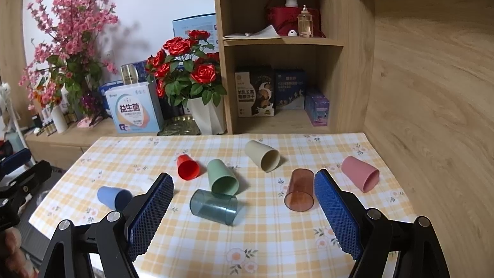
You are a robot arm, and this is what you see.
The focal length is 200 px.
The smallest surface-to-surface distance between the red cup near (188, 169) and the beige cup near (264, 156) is 0.150 meters.
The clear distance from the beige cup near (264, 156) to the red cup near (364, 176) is 0.189 meters.
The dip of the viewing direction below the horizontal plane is 32°.
